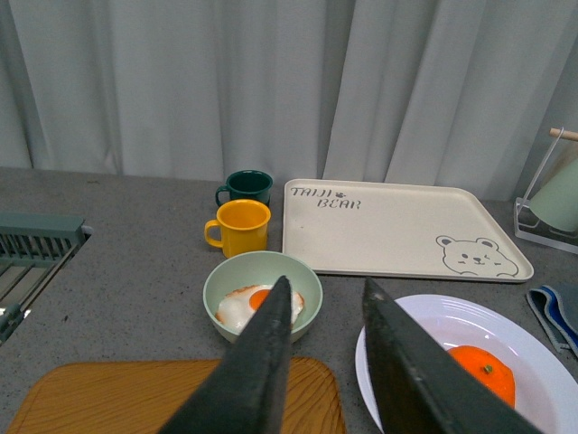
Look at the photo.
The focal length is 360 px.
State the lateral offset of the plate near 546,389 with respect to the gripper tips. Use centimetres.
right 25.5 cm
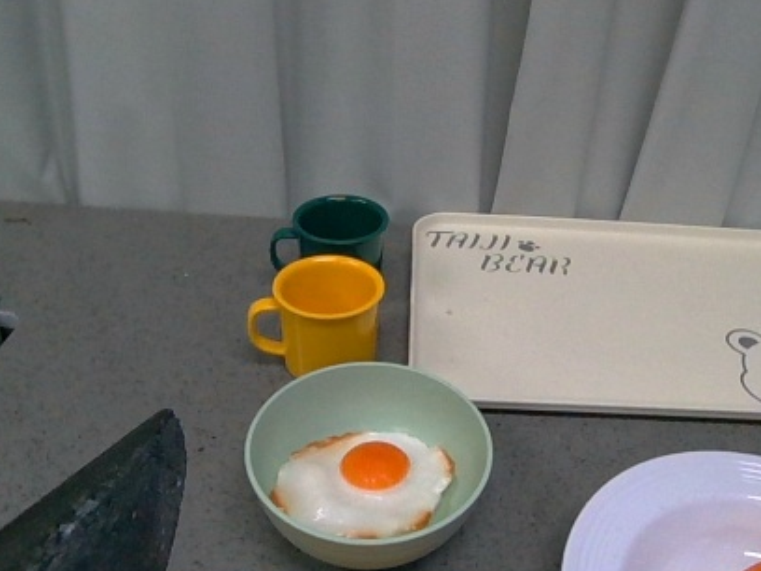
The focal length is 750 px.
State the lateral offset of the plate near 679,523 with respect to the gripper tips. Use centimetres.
right 13.6 cm
